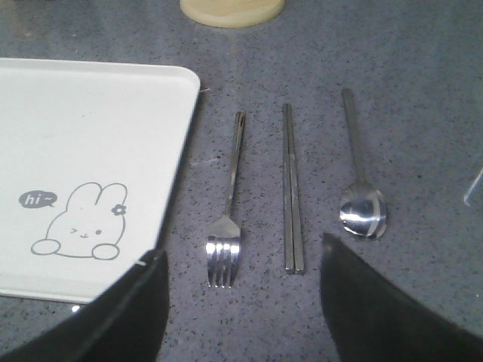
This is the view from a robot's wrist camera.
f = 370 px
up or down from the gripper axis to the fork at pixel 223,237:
down
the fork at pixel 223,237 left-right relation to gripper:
left
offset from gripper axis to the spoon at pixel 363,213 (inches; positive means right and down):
[3.7, 2.5]
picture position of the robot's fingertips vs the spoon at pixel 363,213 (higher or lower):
lower
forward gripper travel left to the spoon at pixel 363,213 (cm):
17.0
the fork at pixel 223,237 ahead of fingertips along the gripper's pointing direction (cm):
15.1
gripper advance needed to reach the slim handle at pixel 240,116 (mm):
273
